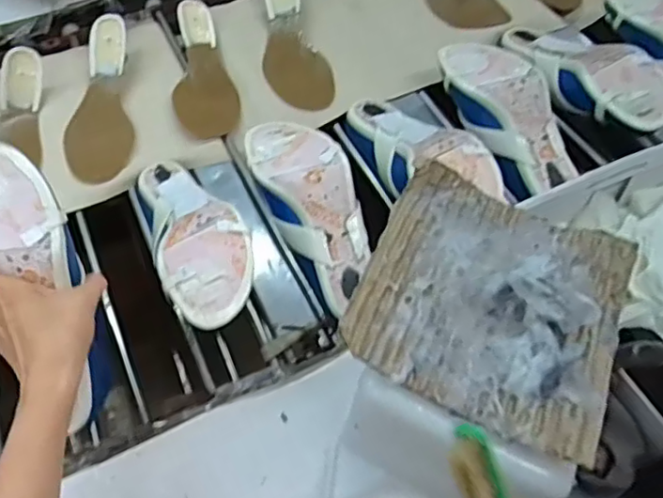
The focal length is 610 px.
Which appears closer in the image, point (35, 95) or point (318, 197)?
point (318, 197)

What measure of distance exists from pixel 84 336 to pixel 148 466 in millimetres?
134

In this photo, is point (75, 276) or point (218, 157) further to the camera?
point (218, 157)

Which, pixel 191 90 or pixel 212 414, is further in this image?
pixel 191 90

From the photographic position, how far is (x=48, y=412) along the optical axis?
0.397 m

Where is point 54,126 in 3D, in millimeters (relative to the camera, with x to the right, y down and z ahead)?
(-358, -159, 742)

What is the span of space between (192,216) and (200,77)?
0.961 ft

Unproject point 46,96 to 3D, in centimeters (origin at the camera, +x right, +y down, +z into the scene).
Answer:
(-38.1, -20.4, 76.1)

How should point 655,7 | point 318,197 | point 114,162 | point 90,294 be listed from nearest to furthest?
1. point 90,294
2. point 318,197
3. point 114,162
4. point 655,7

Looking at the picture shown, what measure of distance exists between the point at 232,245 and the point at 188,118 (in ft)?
0.870

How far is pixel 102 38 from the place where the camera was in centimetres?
77.6

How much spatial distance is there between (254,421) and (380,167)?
0.323 meters

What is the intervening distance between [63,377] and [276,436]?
0.192 meters

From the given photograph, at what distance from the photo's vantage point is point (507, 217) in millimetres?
462

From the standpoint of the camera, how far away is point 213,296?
1.824ft

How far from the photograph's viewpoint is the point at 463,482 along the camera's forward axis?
0.263 metres

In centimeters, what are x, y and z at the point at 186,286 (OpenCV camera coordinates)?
(-13.5, 3.4, 55.7)

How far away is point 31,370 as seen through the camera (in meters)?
0.416

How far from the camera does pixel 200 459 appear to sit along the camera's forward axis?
1.678ft

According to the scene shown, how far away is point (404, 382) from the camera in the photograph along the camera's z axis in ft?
1.275

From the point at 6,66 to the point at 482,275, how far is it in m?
0.654

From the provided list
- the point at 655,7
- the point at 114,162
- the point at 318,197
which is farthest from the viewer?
the point at 655,7

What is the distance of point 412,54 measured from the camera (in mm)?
850
